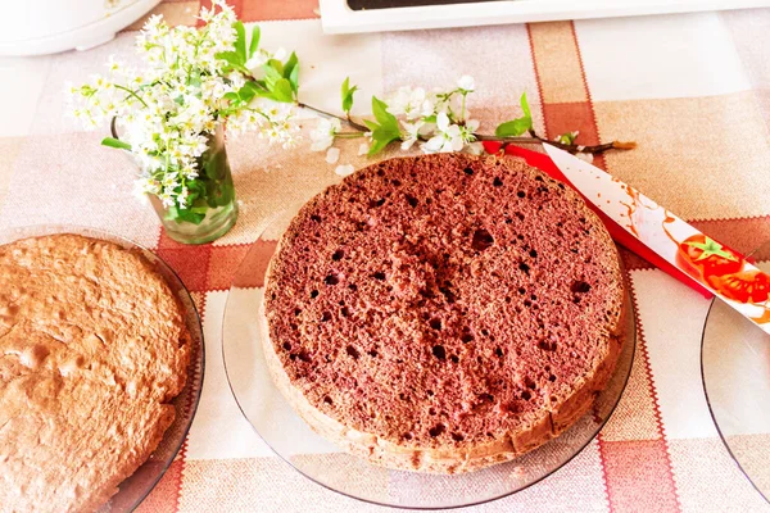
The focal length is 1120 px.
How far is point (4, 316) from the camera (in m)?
0.771
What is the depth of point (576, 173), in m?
0.827
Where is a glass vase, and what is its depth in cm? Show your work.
Pixel: (205, 201)
Endpoints: (185, 243), (222, 131)
Size in pixels = √((222 - 185)² + (243 - 131)²) = 118 px
True size ≈ 8.7 cm
Distance from the camera = focal length · true size / size in pixels = 1120 · 8.7 / 118 = 82.6 cm
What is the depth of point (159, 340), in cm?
76.9
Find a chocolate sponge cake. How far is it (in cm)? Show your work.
Pixel: (444, 311)
Endpoints: (270, 331), (624, 293)
Size in pixels = √((624 - 270)² + (331 - 293)²) = 356 px
True size ≈ 23.7 cm
Distance from the camera = focal length · true size / size in pixels = 1120 · 23.7 / 356 = 74.6 cm
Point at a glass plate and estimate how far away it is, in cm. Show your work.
Pixel: (357, 468)
Endpoints: (222, 353), (549, 472)
Size in pixels = √((549 - 222)² + (472 - 353)²) = 348 px
True size ≈ 22.7 cm
Distance from the camera = focal length · true size / size in pixels = 1120 · 22.7 / 348 = 73.1 cm
